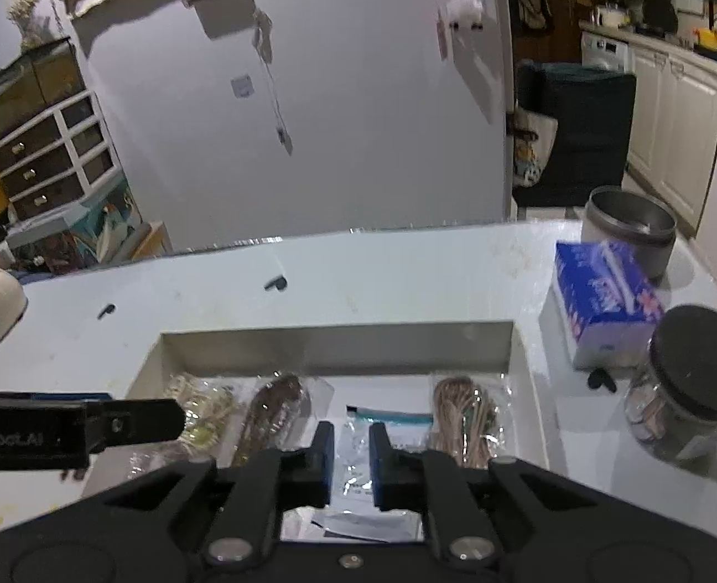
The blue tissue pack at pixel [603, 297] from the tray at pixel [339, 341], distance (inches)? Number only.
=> 9
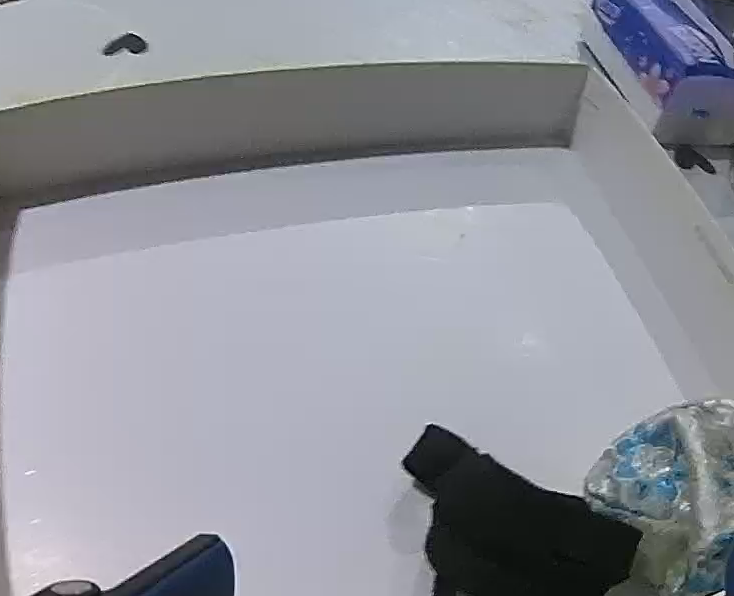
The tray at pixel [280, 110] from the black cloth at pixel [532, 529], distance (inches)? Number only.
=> 9
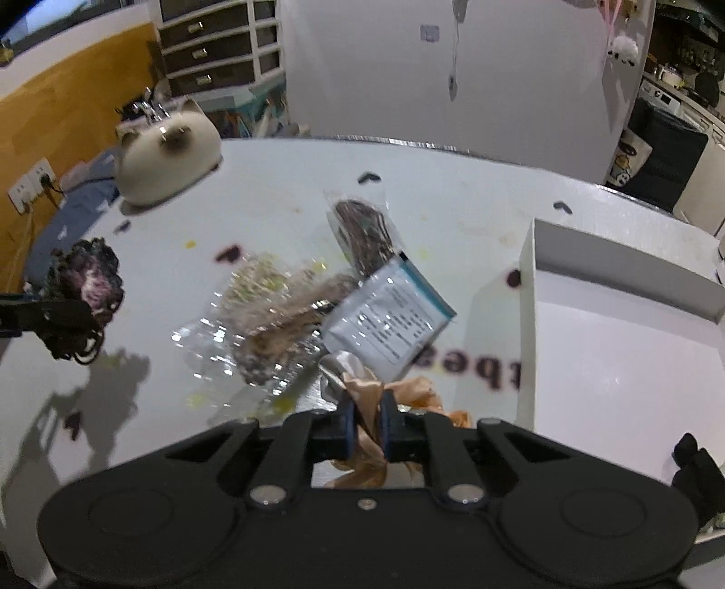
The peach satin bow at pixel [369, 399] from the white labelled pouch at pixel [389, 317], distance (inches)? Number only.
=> 5
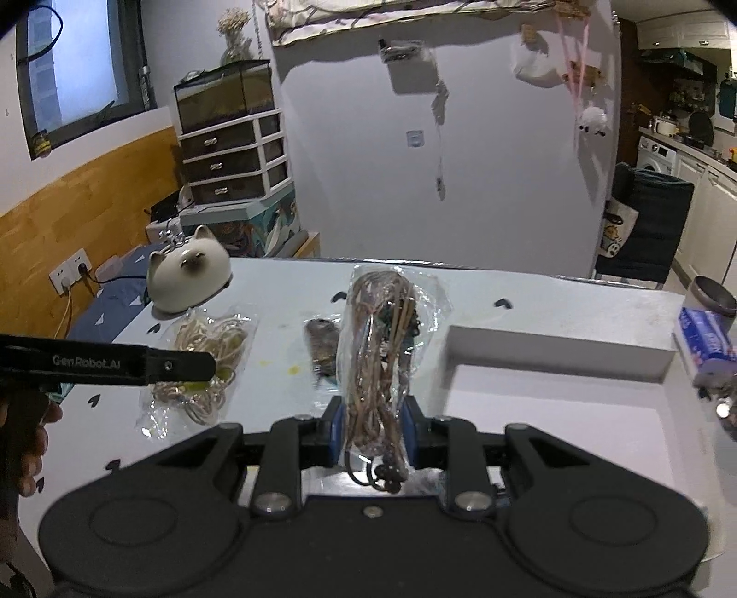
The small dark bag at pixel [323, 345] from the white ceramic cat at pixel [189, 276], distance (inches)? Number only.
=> 12
